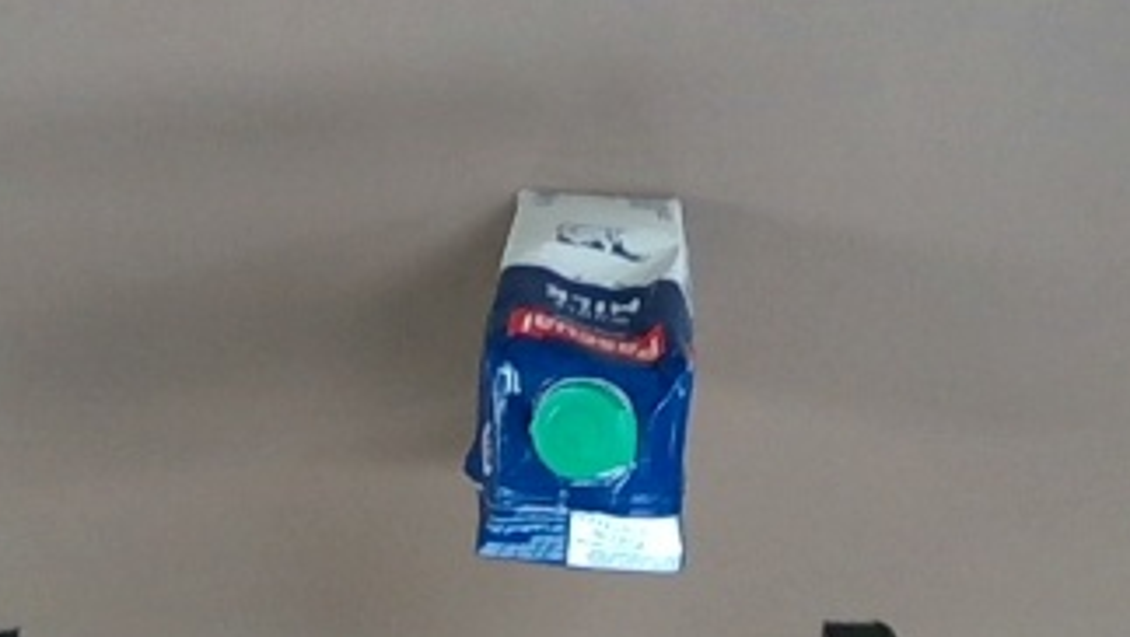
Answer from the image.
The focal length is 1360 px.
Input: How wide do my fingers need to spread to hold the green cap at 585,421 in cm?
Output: 3.4 cm
